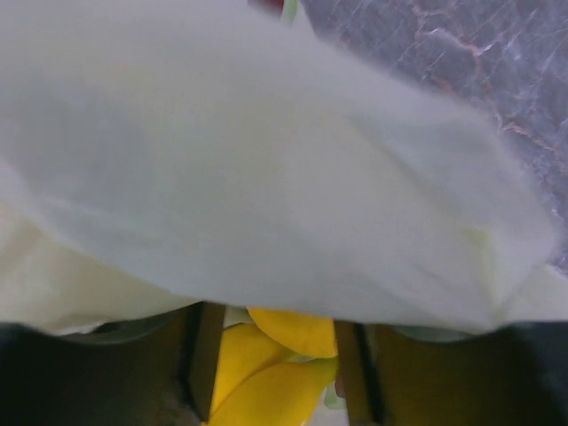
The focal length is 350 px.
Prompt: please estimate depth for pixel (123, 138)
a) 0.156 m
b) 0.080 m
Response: a) 0.156 m

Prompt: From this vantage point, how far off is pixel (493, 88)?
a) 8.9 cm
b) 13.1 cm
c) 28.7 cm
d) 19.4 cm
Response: d) 19.4 cm

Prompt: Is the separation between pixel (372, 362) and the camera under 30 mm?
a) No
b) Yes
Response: a) No

